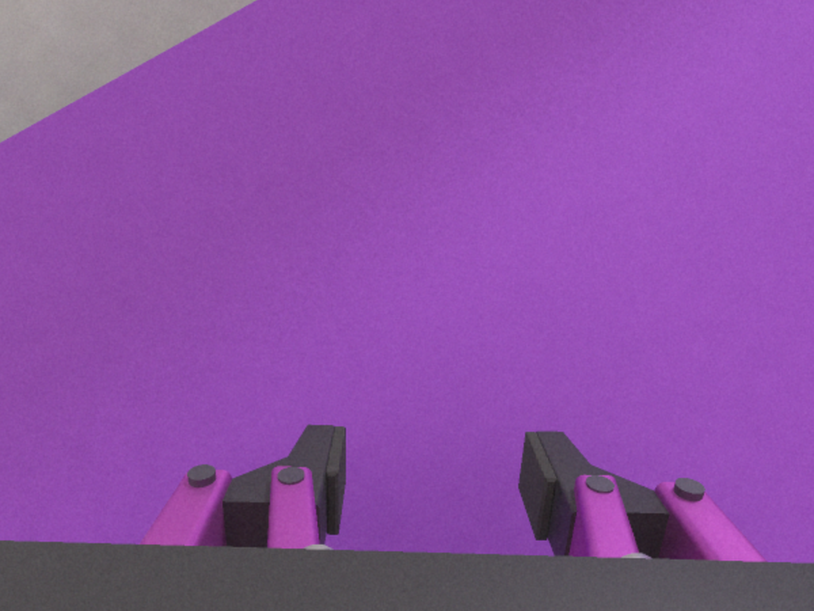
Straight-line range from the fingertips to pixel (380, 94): 0.118 metres.
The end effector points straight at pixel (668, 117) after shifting 0.078 metres right and 0.067 metres up.
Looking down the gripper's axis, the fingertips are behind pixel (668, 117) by 0.091 metres.
